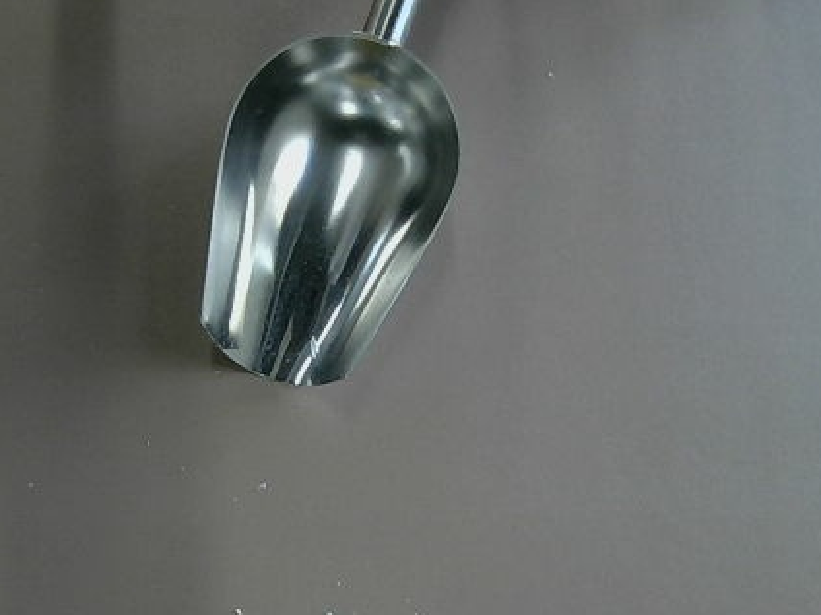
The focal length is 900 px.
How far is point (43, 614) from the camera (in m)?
0.389
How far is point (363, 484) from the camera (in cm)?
39.6
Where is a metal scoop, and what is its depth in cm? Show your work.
Position in the image: (325, 258)
Edges: (229, 116), (458, 149)
Size in the image = sqrt((458 - 229)**2 + (149 - 116)**2) = 231 px
True size ~ 9.5 cm
Distance = focal length * true size / size in the image = 900 * 9.5 / 231 = 37.0 cm
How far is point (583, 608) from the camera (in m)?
0.394
